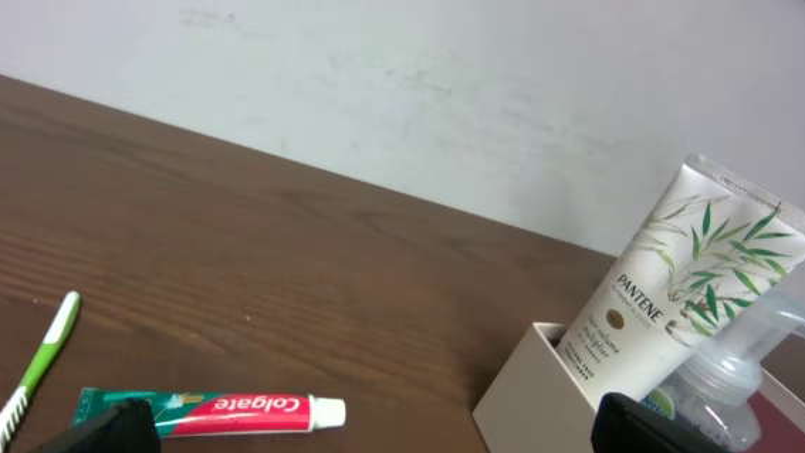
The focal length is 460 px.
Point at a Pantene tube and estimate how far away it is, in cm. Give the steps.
Position in the image: (721, 240)
Endpoints: (622, 254), (723, 325)
Apparent size = sqrt((723 - 622)^2 + (325 - 254)^2) = 123 px
Real size ≈ 6.0 cm
Distance from the camera = focal length * real size / apparent size = 460 * 6.0 / 123 = 22.4 cm
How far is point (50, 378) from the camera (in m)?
0.257
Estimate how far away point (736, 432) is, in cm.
23.9
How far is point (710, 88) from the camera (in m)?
0.548
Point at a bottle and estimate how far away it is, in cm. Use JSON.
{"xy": [699, 398], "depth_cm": 24.0}
